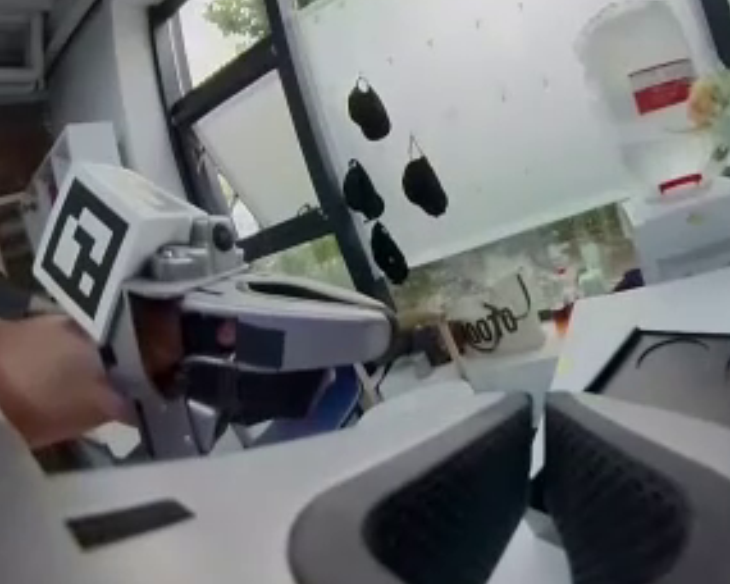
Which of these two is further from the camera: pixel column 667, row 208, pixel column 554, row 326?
pixel column 554, row 326
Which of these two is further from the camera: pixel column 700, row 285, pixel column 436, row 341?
pixel column 436, row 341
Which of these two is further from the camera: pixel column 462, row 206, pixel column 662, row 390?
pixel column 462, row 206
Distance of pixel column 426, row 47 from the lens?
roughly 1.36 meters
